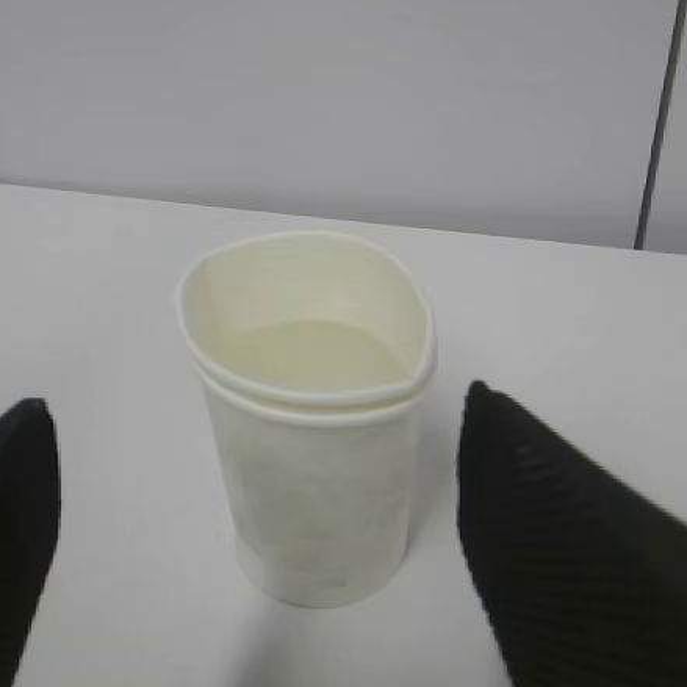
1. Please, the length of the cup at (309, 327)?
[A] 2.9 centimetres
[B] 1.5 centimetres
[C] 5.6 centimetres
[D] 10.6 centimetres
D
